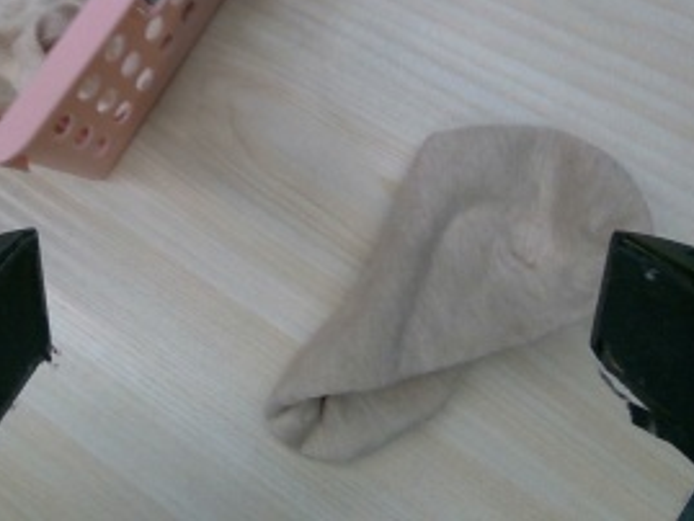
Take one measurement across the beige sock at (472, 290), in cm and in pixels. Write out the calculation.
True span ≈ 13.4 cm
Edge pixels: (378, 446), (568, 135)
Span in pixels = sqrt((568 - 378)^2 + (446 - 135)^2) = 364 px
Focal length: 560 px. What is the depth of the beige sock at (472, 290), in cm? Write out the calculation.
Distance = focal length * true span / span in pixels = 560 * 13.4 / 364 = 20.6 cm
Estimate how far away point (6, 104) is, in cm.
19.9
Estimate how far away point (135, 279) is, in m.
0.223
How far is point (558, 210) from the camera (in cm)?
20.5
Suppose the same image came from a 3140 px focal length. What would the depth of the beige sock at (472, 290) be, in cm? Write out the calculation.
Distance = focal length * true span / span in pixels = 3140 * 13.4 / 364 = 115.6 cm
